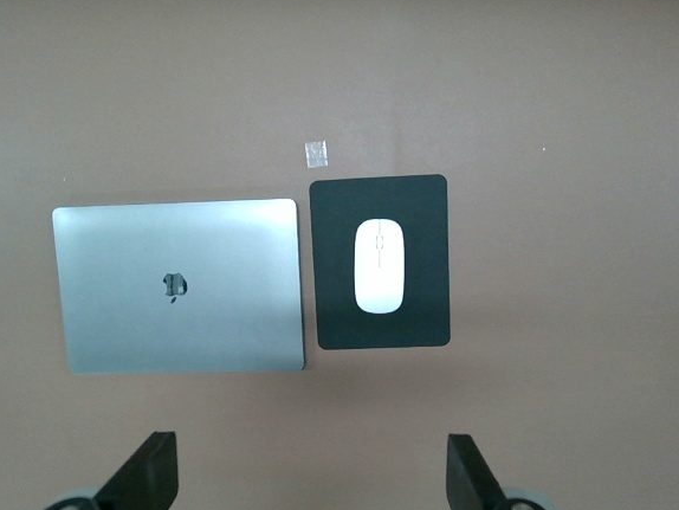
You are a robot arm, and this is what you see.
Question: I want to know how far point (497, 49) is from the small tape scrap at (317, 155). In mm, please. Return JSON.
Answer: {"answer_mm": 238}

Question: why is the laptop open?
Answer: it's closed, not open

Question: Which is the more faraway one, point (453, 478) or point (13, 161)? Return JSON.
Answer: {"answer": "point (13, 161)"}

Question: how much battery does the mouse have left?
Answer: Can't tell the mouse's battery level from a photo.

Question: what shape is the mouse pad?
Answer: rectangle with rounded corners

